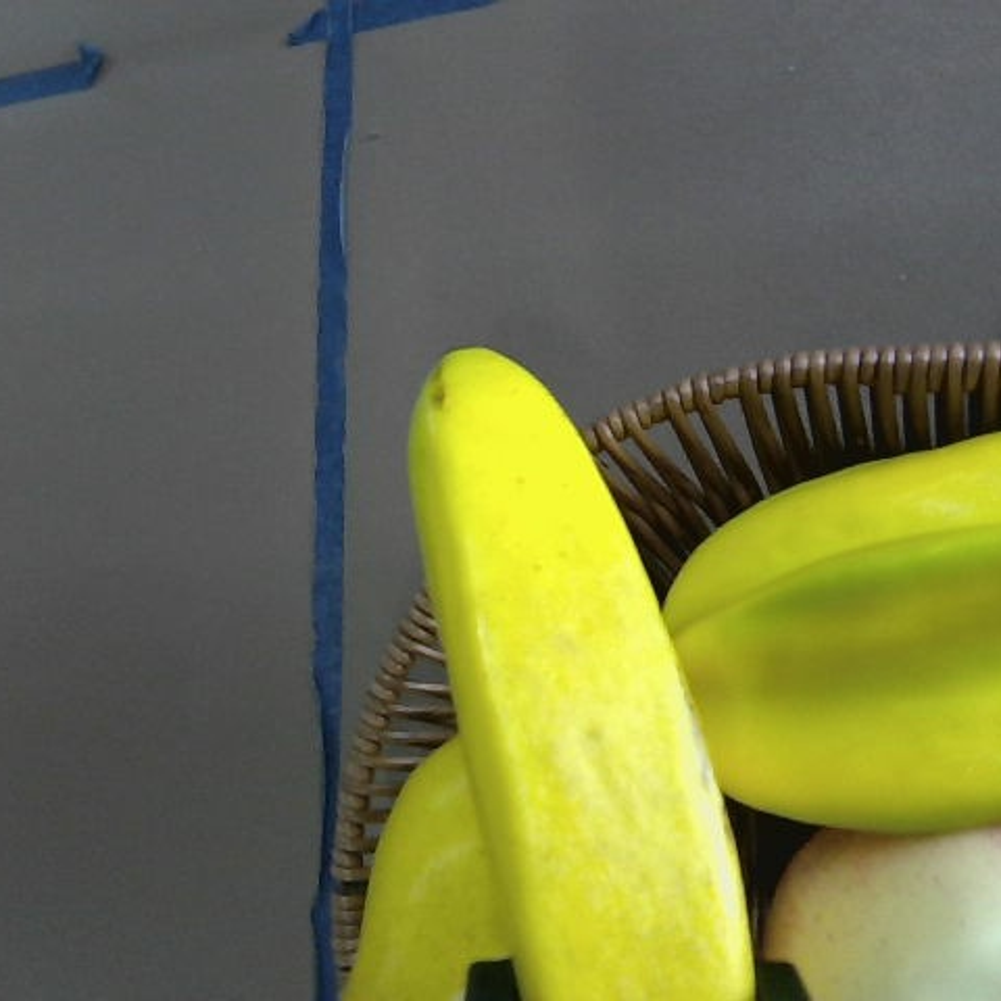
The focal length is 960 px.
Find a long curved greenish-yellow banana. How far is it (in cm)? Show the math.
Pixel: (599, 801)
Edges: (457, 710), (674, 657)
Size in the image = √((674 - 457)² + (710 - 657)²) = 223 px
Physical size ≈ 3.2 cm
Depth = focal length · physical size / size in the image = 960 · 3.2 / 223 = 13.8 cm
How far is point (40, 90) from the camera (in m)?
0.324
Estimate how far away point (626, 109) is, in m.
0.258
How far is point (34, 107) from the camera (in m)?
0.325
